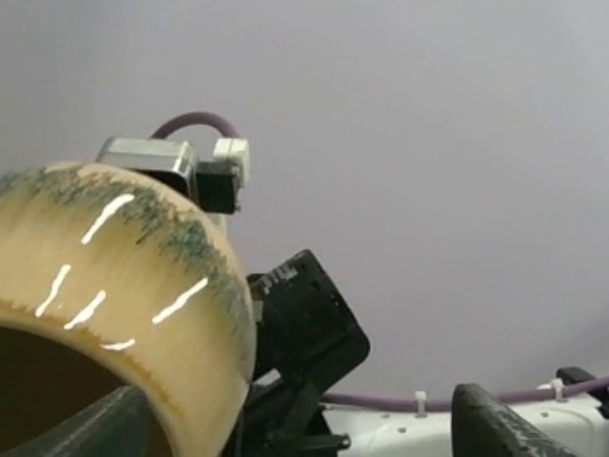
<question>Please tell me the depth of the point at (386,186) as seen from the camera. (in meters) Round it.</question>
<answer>I'd estimate 0.73 m.</answer>
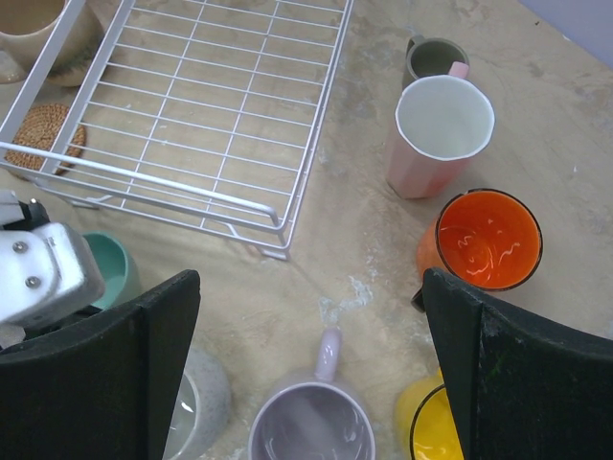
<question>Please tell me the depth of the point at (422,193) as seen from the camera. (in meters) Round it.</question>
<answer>I'd estimate 0.37 m.</answer>
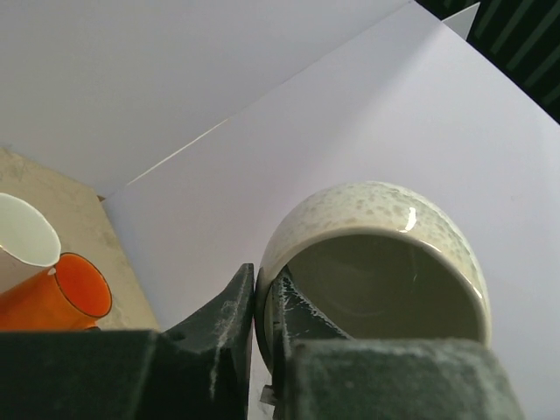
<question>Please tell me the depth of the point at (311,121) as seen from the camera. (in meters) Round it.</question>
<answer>I'd estimate 0.81 m.</answer>
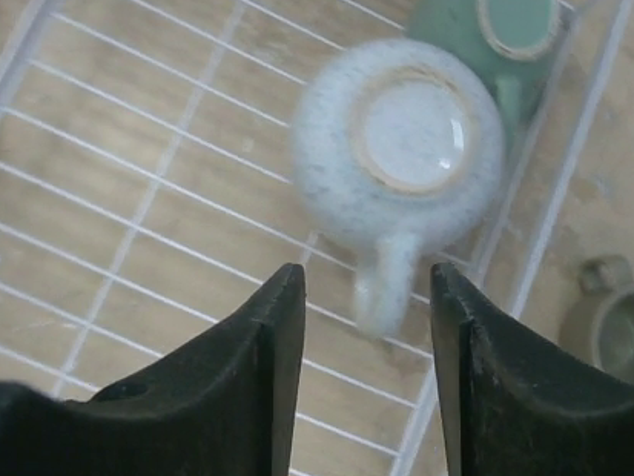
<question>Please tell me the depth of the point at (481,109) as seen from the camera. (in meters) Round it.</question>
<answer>I'd estimate 0.24 m.</answer>
